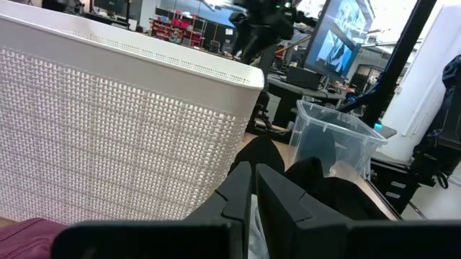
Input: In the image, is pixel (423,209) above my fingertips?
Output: no
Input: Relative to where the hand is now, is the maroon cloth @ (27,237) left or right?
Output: left
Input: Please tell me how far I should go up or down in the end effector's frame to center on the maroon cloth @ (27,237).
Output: down: 0.114 m
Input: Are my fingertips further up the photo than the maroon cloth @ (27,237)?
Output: yes
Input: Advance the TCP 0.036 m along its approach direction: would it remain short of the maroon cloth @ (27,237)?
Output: yes
